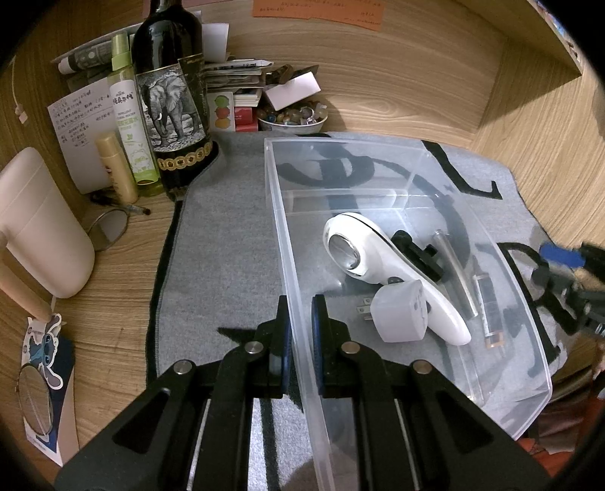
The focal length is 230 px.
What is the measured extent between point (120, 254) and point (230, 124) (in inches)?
8.12

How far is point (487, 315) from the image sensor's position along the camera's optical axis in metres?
0.16

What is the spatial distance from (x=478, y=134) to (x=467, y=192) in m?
0.27

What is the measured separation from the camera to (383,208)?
0.25m

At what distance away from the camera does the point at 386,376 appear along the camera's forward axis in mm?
61

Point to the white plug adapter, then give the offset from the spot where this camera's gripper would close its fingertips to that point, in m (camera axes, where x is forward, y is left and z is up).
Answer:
(401, 314), offset (-0.002, -0.060, -0.008)

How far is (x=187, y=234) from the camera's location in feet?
0.68

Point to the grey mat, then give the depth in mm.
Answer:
(227, 242), 205 mm

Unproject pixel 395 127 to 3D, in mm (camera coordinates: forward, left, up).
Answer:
(407, -190, 241)

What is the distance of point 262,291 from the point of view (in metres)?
0.18

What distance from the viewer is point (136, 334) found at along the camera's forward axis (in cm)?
15.0

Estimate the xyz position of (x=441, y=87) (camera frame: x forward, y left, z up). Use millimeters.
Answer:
(331, -284, 321)

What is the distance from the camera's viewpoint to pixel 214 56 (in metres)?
0.19

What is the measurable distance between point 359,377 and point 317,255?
14.5cm

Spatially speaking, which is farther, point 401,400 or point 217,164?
point 217,164

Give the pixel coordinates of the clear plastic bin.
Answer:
(287, 234)

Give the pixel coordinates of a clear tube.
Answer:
(454, 272)

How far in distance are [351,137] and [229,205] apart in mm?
225

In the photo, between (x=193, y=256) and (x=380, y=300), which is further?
(x=193, y=256)

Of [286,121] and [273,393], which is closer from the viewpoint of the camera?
[273,393]

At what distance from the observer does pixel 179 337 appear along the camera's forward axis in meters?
0.15
